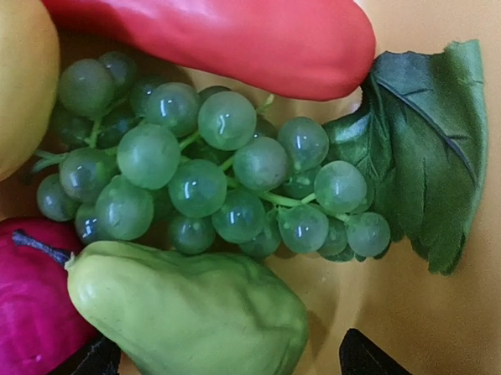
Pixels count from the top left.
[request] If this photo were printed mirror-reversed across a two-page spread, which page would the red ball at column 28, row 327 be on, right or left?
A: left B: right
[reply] B
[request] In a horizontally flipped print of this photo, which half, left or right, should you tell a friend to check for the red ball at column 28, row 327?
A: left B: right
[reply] B
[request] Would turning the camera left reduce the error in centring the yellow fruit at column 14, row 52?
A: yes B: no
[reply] A
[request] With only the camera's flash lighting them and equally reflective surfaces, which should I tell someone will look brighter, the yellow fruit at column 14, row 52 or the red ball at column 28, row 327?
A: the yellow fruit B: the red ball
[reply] A
